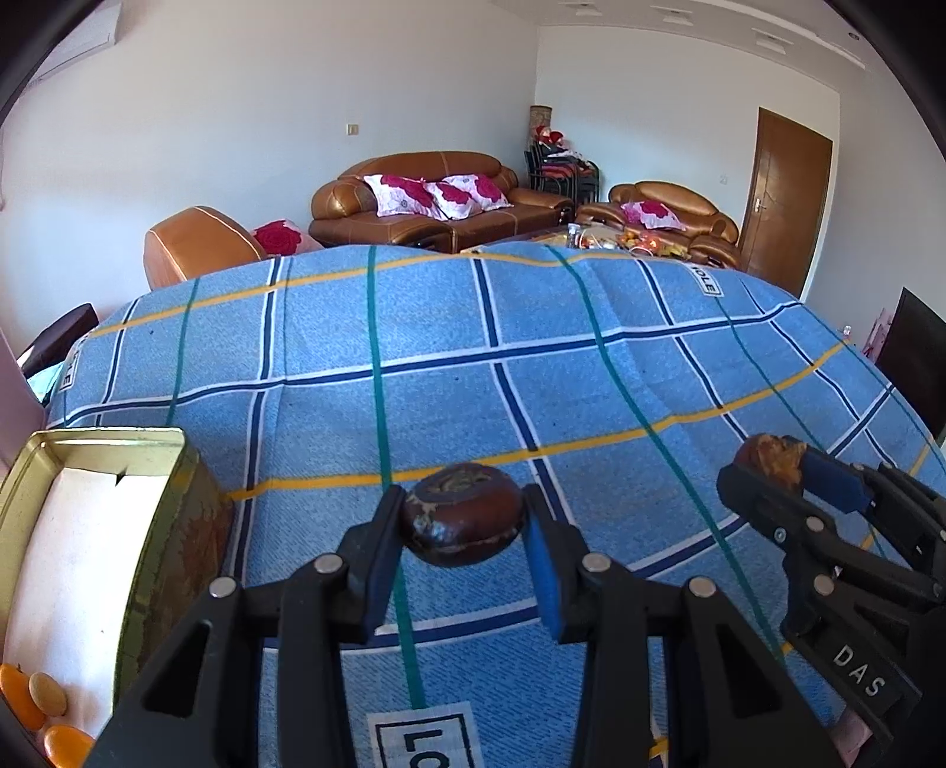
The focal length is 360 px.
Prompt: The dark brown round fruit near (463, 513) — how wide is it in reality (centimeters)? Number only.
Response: 3.6

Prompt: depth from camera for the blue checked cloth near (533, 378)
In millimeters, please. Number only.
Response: 230

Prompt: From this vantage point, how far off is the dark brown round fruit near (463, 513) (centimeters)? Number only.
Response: 9.6

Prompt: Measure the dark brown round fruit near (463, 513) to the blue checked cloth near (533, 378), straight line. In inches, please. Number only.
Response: 5.9

